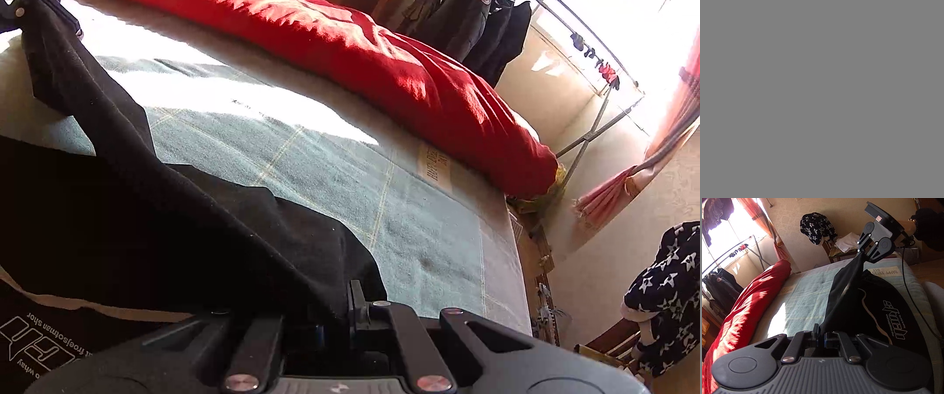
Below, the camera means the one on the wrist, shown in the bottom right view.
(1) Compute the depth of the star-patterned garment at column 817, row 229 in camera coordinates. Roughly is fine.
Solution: It's roughly 97 cm from the lens.
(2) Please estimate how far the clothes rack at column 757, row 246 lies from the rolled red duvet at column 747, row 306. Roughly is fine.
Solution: That's roughly 184 cm.
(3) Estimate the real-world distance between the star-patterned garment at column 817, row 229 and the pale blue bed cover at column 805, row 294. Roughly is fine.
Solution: It comes to 77 cm.
